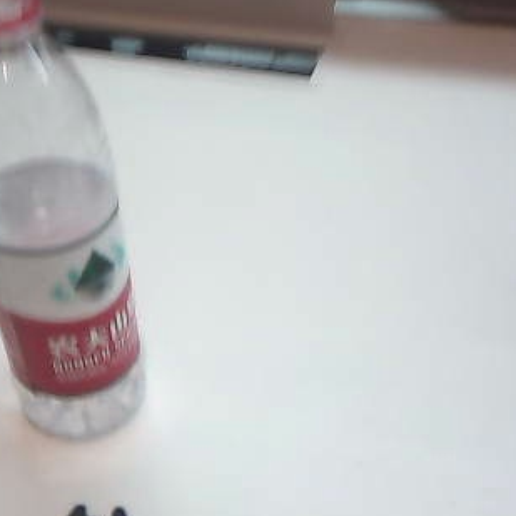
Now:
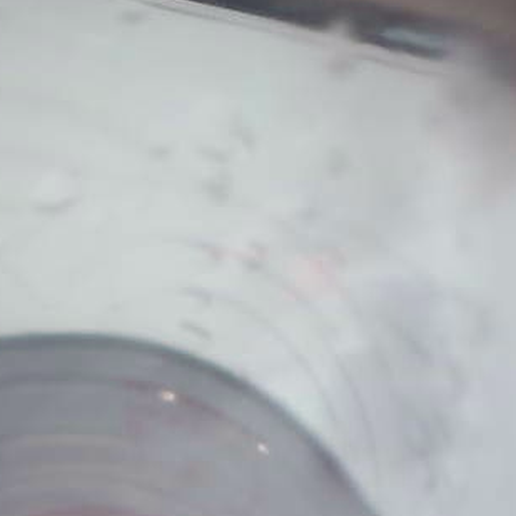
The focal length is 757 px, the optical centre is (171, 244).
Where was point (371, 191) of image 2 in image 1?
[156, 145]
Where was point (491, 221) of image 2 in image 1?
[217, 151]
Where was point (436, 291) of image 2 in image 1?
[184, 187]
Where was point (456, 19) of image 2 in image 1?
[216, 40]
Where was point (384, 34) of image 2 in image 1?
[172, 55]
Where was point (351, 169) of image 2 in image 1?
[146, 136]
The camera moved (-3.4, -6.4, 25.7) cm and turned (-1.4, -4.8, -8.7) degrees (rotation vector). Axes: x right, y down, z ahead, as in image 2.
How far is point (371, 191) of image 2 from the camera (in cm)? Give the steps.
In image 1: (156, 145)
Lens distortion: small
Corrected for the turn = (156, 145) rotated by (1.4, 4.8, 8.7) degrees = (236, 130)
Parallax in x = 236 − 371 = -135 px
Pixels from centre = 236 − 171 = 65 px
Depth = (focal length × move right − pixels from centre × move ahead) ÷ parallax = (757 × (-3.4) − 65 × 25.7) ÷ (-135) = (-2573.8 − 1670.5) ÷ (-135) = -4244.3 ÷ (-135) = 31.4 cm
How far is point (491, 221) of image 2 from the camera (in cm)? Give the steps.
In image 1: (217, 151)
Lens distortion: small
Corrected for the turn = (217, 151) rotated by (1.4, 4.8, 8.7) degrees = (296, 144)
Parallax in x = 296 − 491 = -195 px
Pixels from centre = 296 − 171 = 125 px
Depth = (focal length × move right − pixels from centre × move ahead) ÷ parallax = (757 × (-3.4) − 125 × 25.7) ÷ (-195) = (-2573.8 − 3212.5) ÷ (-195) = -5786.3 ÷ (-195) = 29.7 cm
